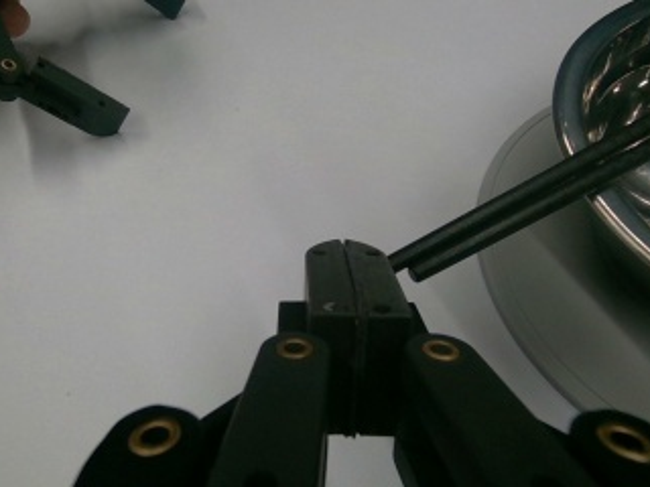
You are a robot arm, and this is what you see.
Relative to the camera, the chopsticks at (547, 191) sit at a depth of nine centimetres.
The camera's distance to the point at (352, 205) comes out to eighteen centimetres.
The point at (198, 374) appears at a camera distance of fifteen centimetres.
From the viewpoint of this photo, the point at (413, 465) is seven centimetres away.
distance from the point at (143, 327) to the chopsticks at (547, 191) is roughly fourteen centimetres
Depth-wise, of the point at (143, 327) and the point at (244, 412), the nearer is the point at (244, 412).
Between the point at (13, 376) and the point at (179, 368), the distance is six centimetres.
